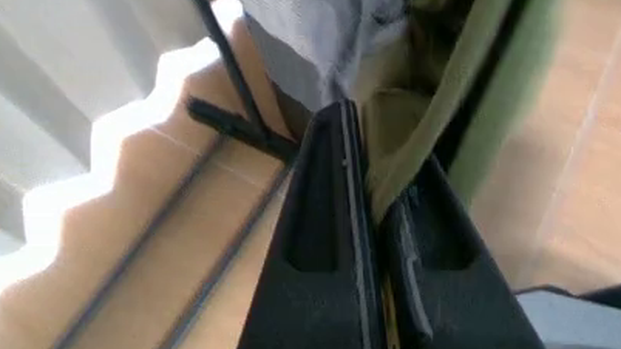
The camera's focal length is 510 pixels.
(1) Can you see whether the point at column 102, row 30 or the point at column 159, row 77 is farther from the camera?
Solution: the point at column 159, row 77
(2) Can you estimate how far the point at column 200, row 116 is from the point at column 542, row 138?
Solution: 66.7 centimetres
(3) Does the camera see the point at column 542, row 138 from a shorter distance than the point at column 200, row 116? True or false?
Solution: true
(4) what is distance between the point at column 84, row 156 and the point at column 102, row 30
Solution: 22.3 centimetres
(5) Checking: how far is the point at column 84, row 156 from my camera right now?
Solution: 87.6 centimetres
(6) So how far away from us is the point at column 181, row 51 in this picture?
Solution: 95.4 centimetres
